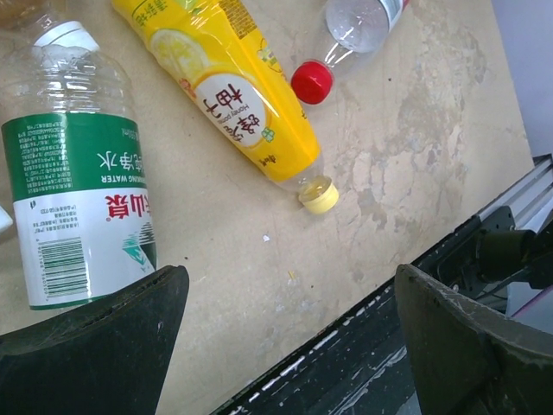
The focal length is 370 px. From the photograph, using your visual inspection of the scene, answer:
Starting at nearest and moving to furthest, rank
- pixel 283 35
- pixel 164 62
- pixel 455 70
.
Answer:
1. pixel 164 62
2. pixel 283 35
3. pixel 455 70

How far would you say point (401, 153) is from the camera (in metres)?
0.407

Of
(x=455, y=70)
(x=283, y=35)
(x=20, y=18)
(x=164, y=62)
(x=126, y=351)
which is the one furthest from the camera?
(x=455, y=70)

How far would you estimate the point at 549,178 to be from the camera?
1.993ft

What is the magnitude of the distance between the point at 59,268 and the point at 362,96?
1.025 feet

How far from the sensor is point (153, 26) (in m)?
0.226

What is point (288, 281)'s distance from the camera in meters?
0.314

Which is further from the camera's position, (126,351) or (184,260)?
(184,260)

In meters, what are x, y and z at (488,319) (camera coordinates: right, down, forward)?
(0.051, 0.027, 0.084)

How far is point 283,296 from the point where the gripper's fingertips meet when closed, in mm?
169

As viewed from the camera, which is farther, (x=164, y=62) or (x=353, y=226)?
(x=353, y=226)

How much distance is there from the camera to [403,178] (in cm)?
40.4

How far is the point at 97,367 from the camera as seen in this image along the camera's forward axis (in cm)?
8.7

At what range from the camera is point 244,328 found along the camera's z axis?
0.289 m

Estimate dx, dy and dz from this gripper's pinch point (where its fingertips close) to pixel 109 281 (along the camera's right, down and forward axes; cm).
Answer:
(-8.6, 1.0, 3.9)

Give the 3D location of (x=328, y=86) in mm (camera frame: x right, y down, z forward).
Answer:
(43, -98, 298)

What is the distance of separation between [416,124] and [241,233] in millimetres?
262

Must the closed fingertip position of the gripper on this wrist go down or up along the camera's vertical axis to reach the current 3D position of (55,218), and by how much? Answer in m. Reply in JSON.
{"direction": "up", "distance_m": 0.020}

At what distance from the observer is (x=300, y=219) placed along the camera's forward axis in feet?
1.069

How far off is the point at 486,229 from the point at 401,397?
0.241 metres

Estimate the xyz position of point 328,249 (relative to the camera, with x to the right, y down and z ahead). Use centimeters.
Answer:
(4.9, 3.9, 34.0)

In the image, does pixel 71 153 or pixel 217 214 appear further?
pixel 217 214

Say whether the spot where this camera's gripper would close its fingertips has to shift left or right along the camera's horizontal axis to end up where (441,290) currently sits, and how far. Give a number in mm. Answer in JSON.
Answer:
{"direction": "right", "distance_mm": 43}

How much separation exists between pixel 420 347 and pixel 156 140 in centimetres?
22.2

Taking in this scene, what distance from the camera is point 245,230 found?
0.298m

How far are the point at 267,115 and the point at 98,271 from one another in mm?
139
